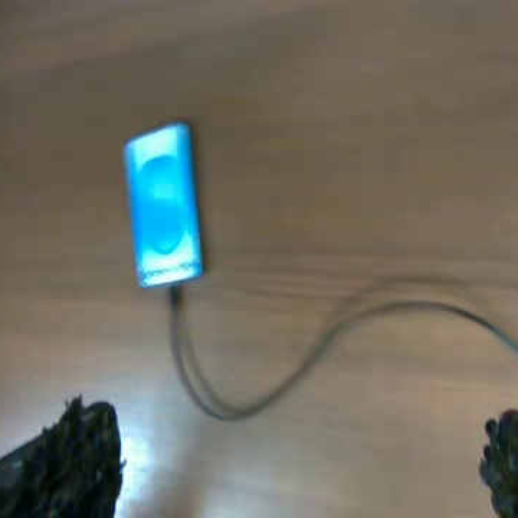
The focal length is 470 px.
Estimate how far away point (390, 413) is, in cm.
38.4
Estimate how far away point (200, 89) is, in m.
0.48
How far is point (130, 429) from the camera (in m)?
0.48
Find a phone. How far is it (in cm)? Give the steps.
Pixel: (160, 150)
Opposite edges: (155, 130), (172, 282)
Size in the image = sqrt((172 - 155)^2 + (282 - 130)^2) = 153 px
True size ≈ 15.9 cm
Depth = focal length * true size / size in the image = 470 * 15.9 / 153 = 48.8 cm
